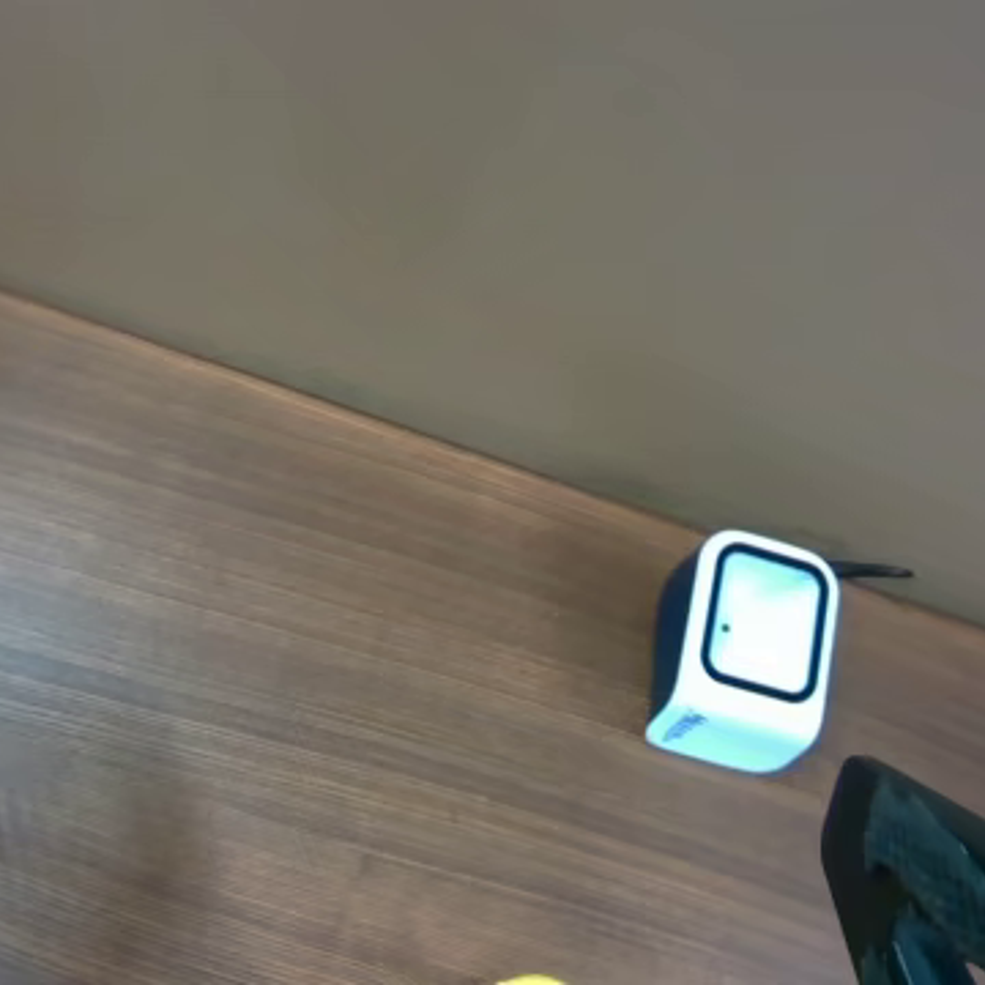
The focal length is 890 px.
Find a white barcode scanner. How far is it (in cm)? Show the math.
Position in the image: (751, 592)
Endpoints: (729, 767), (756, 536)
Apparent size = √((756 − 729)² + (767 − 536)²) = 233 px
True size ≈ 14.0 cm
Distance = focal length × true size / apparent size = 890 × 14.0 / 233 = 53.5 cm
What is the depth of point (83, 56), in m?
0.477
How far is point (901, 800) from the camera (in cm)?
8.1
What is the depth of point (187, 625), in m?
0.534
